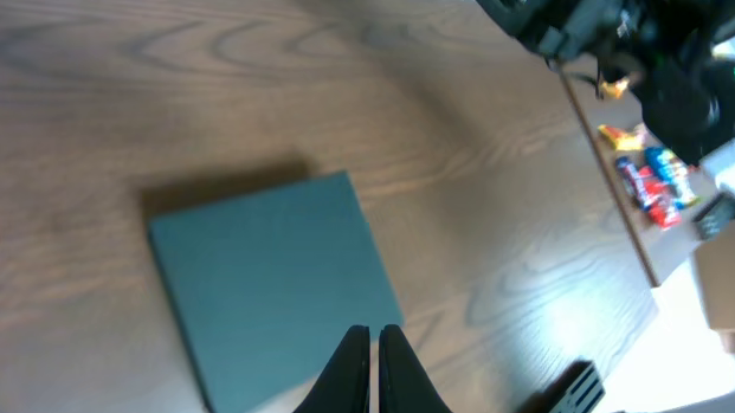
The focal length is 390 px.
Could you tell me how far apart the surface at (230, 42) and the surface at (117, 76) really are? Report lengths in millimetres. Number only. 141
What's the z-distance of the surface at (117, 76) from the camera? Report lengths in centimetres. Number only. 41.4
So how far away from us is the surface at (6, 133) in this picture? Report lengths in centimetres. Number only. 35.3
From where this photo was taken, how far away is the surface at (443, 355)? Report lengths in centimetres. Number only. 53.0
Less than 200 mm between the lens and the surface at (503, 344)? no
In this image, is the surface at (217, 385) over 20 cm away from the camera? yes
